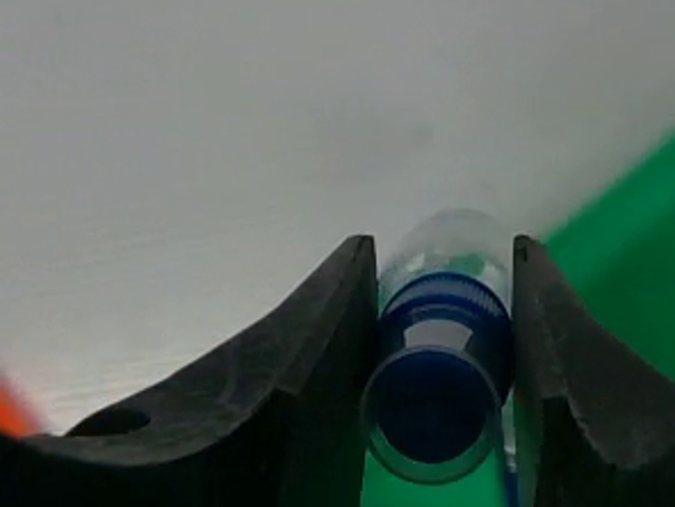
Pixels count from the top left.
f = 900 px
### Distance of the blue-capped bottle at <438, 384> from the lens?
About 12.2 centimetres

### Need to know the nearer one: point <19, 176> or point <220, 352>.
Point <220, 352>

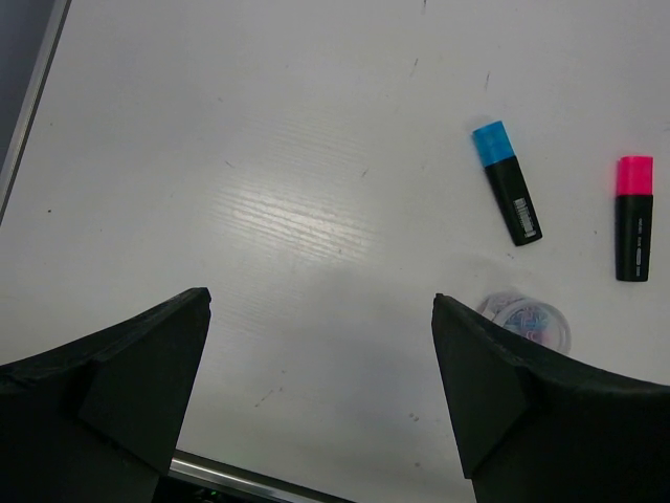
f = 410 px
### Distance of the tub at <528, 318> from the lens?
About 30.6 centimetres

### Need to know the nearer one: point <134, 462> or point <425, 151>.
Point <134, 462>

